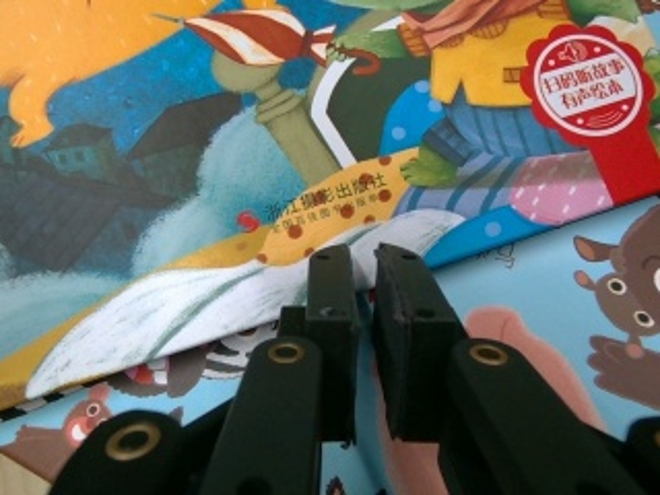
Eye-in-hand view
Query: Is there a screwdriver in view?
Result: no
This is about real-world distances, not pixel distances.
Query: How far from pixel (x=403, y=347) is pixel (x=440, y=256)?
Result: roughly 1.5 inches
Query: Distance from pixel (x=539, y=341) to pixel (x=623, y=186)?
Result: roughly 1.8 inches
Query: How far from the camera would you say the colourful animal book at (x=601, y=310) is?
Result: roughly 4.4 inches
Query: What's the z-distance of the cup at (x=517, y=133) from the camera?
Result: No cup in view, so I can't say.
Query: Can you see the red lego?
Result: no
